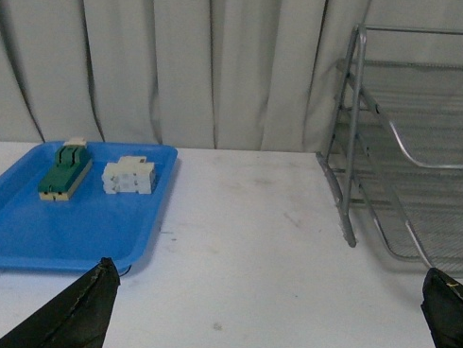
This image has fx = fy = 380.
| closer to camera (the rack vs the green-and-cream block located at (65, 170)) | The rack |
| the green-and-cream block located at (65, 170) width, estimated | 5.4 centimeters |
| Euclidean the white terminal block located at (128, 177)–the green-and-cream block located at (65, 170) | 10.6 centimeters |
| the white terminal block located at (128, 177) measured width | 8.1 centimeters |
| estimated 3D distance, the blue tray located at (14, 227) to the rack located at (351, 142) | 48.7 centimeters |
